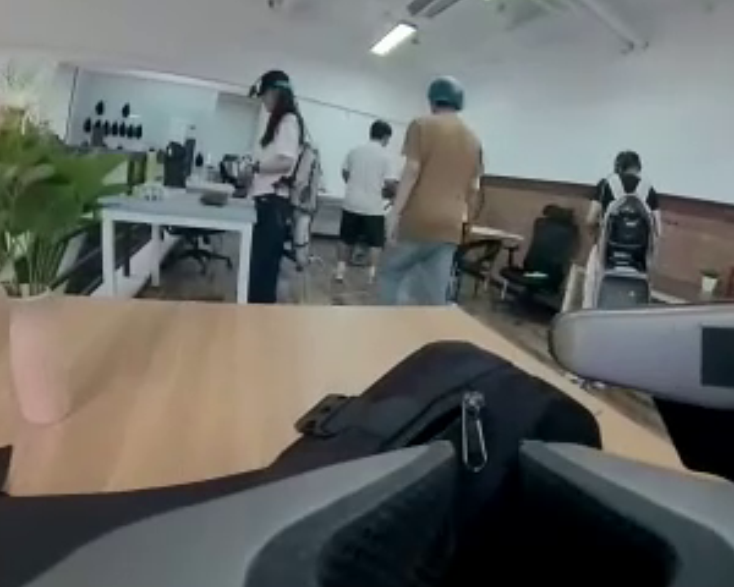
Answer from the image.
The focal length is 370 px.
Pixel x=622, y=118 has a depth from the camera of 2.55 meters.
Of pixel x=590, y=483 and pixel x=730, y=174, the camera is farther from pixel x=730, y=174.
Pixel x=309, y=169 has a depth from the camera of 2.30 meters.
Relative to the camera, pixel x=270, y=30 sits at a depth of 4.91 meters.
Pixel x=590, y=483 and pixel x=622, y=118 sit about 3.69 meters from each other.
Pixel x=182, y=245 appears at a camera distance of 3.83 meters.
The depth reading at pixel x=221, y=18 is 4.69 meters.
